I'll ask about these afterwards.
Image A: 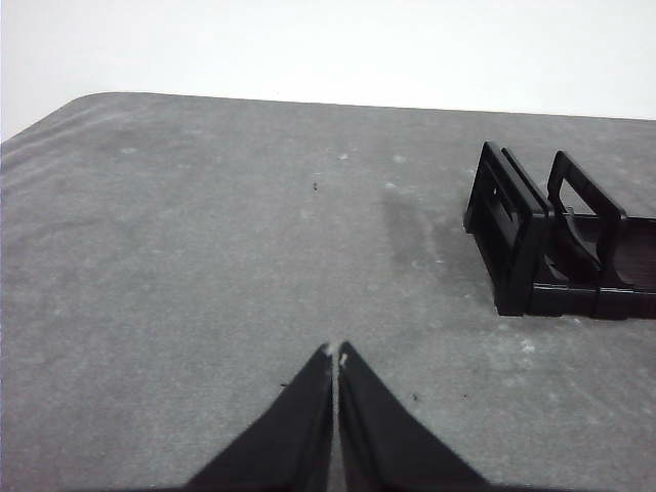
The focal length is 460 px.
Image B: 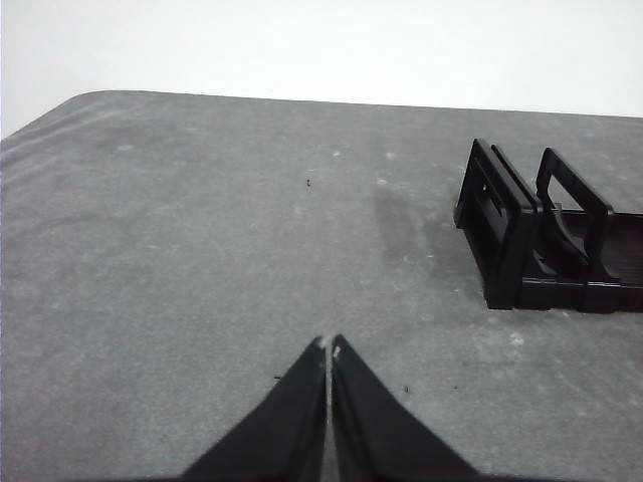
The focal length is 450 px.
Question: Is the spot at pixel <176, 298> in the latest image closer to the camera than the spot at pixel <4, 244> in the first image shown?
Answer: yes

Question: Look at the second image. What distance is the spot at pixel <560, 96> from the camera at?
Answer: 0.698 metres

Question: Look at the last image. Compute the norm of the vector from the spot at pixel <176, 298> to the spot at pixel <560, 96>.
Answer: 0.652 metres

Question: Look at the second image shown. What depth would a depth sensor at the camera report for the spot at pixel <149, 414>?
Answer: 0.233 metres

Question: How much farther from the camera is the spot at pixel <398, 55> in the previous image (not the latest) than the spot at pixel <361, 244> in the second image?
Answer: 0.291 metres

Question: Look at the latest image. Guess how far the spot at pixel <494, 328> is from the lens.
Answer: 0.299 metres

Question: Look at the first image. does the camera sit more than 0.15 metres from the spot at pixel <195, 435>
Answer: yes

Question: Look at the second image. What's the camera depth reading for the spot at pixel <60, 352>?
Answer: 0.264 metres

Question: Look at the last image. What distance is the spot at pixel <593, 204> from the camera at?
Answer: 0.296 metres

